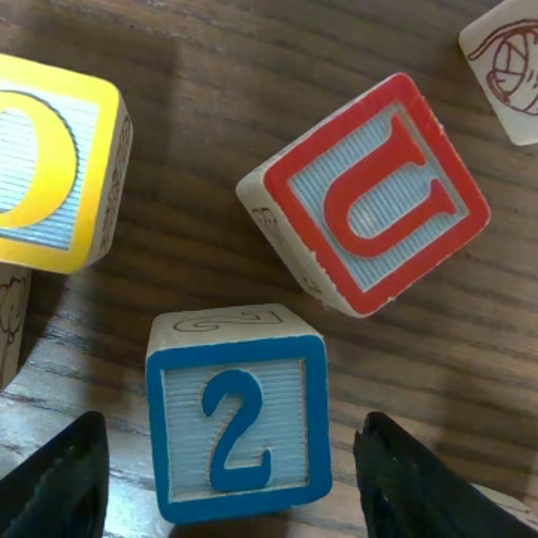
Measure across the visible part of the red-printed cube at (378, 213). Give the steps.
Actual span ≈ 3.0 cm
Endpoints: (316, 127), (422, 275)
Span in the image = √((422 − 316)² + (275 − 127)²) = 182 px
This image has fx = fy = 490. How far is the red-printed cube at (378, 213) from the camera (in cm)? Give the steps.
Depth = focal length × actual span / span in the image = 490 × 3.0 / 182 = 8.1 cm
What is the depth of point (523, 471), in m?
0.121
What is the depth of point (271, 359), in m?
0.078
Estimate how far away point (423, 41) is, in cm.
10.6
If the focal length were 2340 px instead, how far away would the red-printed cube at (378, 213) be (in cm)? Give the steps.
Depth = focal length × actual span / span in the image = 2340 × 3.0 / 182 = 38.6 cm
